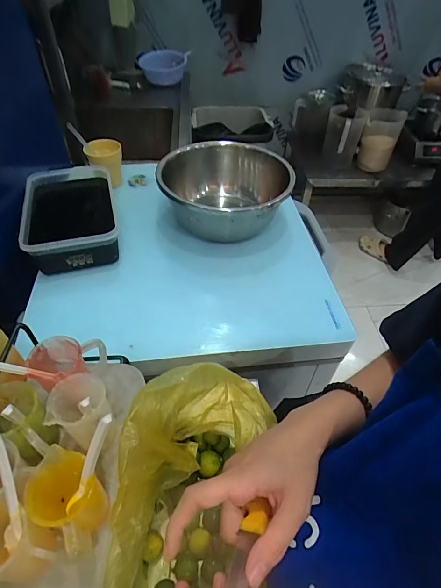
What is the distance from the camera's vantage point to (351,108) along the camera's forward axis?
1537mm

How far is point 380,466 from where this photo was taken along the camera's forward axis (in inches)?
9.65

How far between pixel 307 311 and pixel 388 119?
1.420 metres

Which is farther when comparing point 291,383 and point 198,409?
point 291,383

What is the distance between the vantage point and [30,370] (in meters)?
0.353

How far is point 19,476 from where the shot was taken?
0.973 feet

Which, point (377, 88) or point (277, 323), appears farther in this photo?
point (377, 88)

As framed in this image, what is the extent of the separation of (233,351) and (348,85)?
62.97 inches

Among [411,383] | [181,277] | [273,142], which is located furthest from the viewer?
[273,142]

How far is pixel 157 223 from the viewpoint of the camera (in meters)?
0.758

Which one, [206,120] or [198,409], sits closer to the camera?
[198,409]

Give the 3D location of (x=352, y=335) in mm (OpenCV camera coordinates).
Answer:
(213, 67, 564)

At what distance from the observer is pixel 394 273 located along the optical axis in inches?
69.71

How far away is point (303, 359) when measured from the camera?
1.906 ft

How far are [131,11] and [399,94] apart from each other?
1244 millimetres

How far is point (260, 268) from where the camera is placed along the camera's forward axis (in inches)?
25.78

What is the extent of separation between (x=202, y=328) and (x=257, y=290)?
0.127m

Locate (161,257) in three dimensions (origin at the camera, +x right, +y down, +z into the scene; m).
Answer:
(-0.112, -0.070, 0.669)

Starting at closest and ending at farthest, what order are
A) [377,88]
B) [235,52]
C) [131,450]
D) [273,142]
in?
1. [131,450]
2. [377,88]
3. [235,52]
4. [273,142]

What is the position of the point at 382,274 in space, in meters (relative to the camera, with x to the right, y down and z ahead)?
(0.816, -0.097, 1.760)

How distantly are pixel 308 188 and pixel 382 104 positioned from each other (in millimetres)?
463

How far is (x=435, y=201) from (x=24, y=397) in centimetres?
173.4

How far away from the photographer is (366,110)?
1.498 metres
